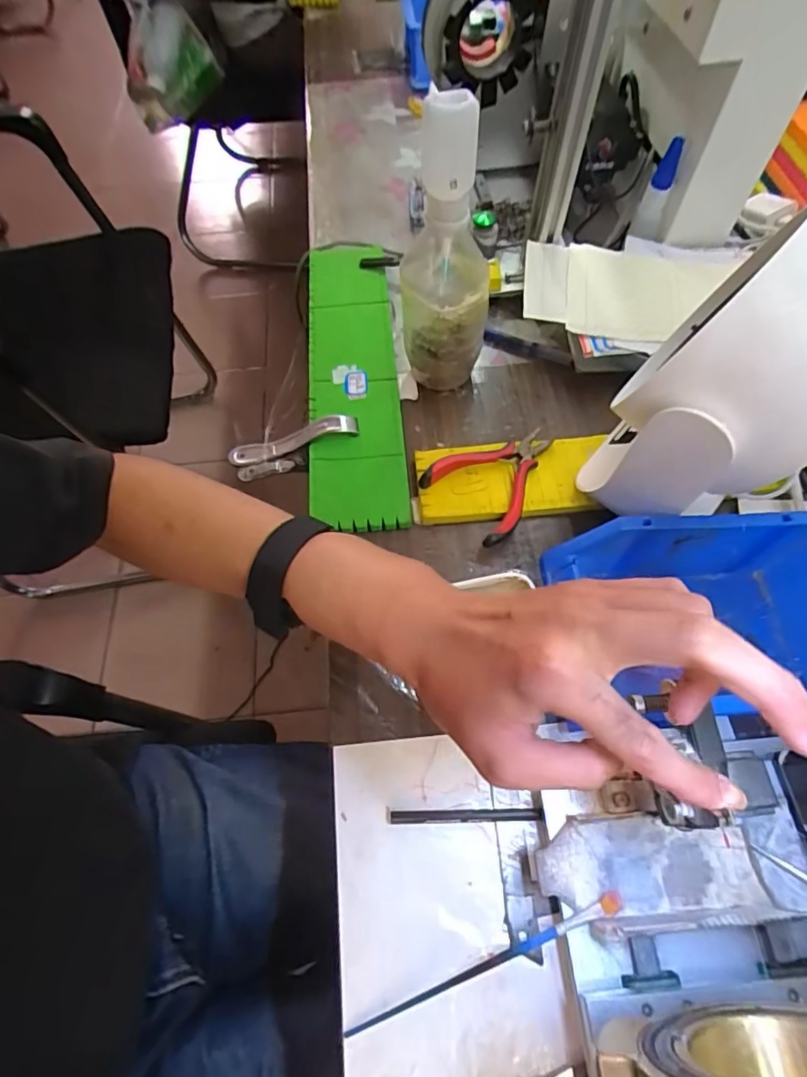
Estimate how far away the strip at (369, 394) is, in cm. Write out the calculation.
Opposite edges: (336, 245), (360, 534)
Real span parallel to the image plane ≈ 28.3 cm
Span in the image = sqrt((360 - 336)^2 + (534 - 245)^2) = 290 px
Focal length ≈ 530 px
Distance from the camera = focal length * real span / span in the image = 530 * 28.3 / 290 = 51.7 cm
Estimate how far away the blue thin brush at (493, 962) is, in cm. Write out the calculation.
Opposite edges: (344, 1037), (620, 900)
Real span parallel to the image plane ≈ 16.8 cm
Span in the image = sqrt((620 - 344)^2 + (1037 - 900)^2) = 308 px
Distance from the camera = focal length * real span / span in the image = 530 * 16.8 / 308 = 28.9 cm
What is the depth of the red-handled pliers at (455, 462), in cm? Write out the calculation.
Opposite edges: (418, 487), (553, 439)
Real span parallel to the image plane ≈ 11.7 cm
Span in the image = sqrt((553 - 418)^2 + (487 - 439)^2) = 143 px
Distance from the camera = focal length * real span / span in the image = 530 * 11.7 / 143 = 43.4 cm
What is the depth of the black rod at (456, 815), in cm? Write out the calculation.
Opposite edges: (387, 817), (542, 814)
Real span parallel to the image plane ≈ 9.7 cm
Span in the image = sqrt((542 - 387)^2 + (817 - 814)^2) = 155 px
Distance from the camera = focal length * real span / span in the image = 530 * 9.7 / 155 = 33.2 cm
